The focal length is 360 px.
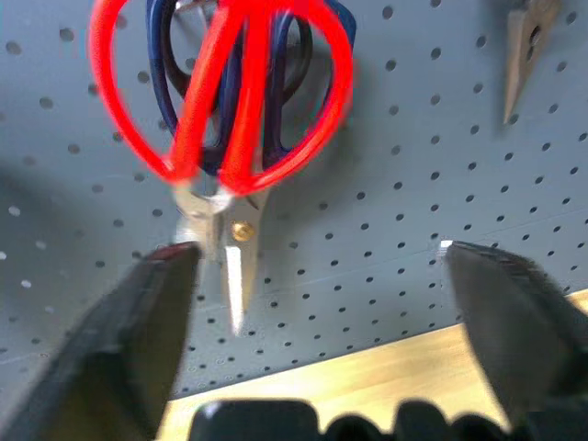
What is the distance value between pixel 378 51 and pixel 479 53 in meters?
0.055

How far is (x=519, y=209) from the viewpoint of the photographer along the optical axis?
25.2cm

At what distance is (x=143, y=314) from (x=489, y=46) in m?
0.206

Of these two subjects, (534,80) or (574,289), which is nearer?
(534,80)

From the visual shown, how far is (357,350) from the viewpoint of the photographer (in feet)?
1.049

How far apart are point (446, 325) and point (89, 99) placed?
310mm

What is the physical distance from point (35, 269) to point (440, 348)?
30.1 cm

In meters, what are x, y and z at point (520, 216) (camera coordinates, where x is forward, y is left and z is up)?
(0.256, -0.161, 0.005)

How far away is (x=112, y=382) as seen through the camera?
6.1cm

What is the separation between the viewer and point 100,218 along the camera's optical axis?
212 mm

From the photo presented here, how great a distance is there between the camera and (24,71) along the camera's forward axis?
0.165 m

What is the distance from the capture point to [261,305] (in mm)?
272

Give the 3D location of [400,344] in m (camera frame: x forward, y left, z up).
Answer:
(0.307, -0.090, -0.104)

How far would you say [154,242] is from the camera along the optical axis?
8.89 inches

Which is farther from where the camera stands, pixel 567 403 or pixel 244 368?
pixel 244 368

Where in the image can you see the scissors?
(220, 93)

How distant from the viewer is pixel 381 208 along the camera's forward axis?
0.234 m

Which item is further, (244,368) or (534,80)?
(244,368)
